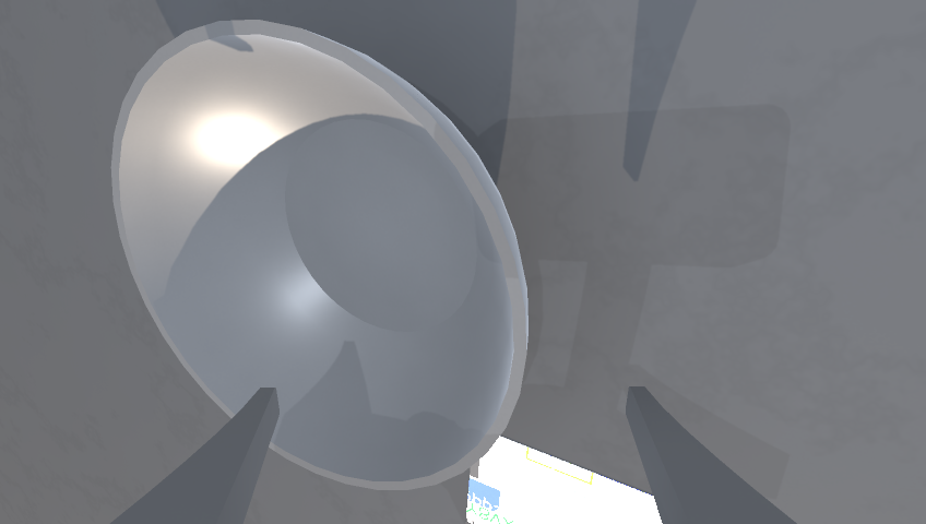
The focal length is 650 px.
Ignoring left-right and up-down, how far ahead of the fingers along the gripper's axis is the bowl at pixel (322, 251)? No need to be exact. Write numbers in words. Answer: Six centimetres.
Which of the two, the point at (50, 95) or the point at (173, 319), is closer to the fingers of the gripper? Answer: The point at (173, 319).
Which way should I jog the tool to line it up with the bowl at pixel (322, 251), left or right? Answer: Left.
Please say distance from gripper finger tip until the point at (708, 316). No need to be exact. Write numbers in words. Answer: Seven centimetres.
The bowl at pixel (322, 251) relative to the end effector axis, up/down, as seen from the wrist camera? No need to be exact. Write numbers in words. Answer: One centimetre up.
